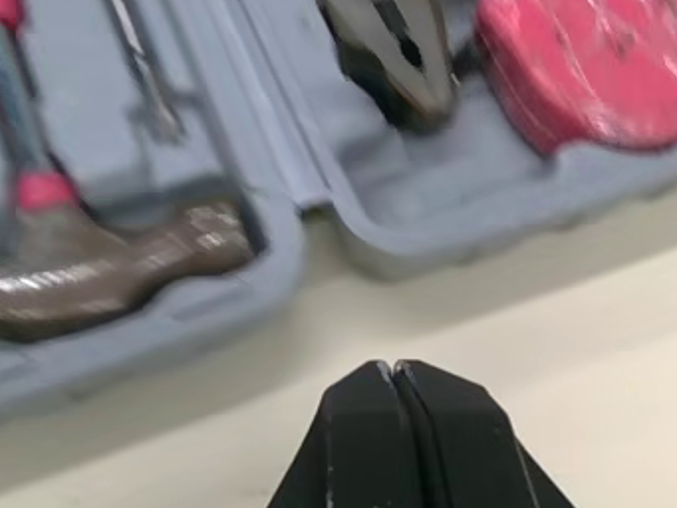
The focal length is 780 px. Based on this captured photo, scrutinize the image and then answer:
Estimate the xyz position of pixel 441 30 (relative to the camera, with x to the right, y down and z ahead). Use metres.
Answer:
(0.024, -0.052, 0.186)

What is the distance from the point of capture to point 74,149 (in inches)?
6.45

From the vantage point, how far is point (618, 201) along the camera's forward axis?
0.560ft

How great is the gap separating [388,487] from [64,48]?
0.468ft

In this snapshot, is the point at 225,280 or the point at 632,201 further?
the point at 632,201

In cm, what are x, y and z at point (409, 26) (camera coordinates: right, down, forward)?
(1.6, -5.2, 18.5)

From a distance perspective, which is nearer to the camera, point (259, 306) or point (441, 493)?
point (441, 493)

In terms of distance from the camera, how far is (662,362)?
0.165m

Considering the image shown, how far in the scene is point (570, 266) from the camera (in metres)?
0.174

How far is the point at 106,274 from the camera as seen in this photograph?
14.9 centimetres

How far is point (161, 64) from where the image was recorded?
0.575 ft

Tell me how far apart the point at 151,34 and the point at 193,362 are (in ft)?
0.244

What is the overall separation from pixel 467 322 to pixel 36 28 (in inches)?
4.54

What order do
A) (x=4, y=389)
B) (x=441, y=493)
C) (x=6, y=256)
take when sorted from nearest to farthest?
(x=441, y=493), (x=4, y=389), (x=6, y=256)

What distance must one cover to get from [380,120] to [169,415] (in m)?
0.079

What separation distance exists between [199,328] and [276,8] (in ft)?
0.267

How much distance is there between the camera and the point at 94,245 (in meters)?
0.152

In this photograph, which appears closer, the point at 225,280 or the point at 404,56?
the point at 225,280

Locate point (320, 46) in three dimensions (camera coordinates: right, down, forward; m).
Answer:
(-0.004, -0.047, 0.182)

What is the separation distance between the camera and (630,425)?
159 millimetres

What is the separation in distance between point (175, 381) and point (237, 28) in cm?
7.9

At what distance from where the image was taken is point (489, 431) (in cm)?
7.3

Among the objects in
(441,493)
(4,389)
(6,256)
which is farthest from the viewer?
(6,256)
